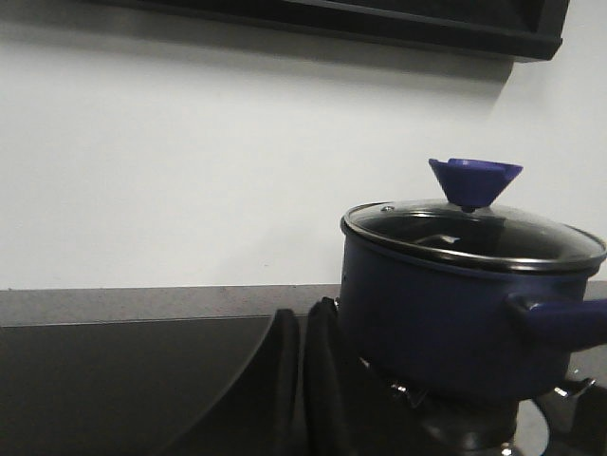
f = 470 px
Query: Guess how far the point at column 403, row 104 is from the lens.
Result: 58.7 cm
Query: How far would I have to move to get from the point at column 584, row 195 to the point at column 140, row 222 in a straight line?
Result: 60.8 cm
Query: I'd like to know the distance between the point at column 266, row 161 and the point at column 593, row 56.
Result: 46.7 cm
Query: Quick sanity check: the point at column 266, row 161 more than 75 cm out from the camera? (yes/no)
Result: No
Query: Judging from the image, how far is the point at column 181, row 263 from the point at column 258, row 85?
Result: 23.0 cm
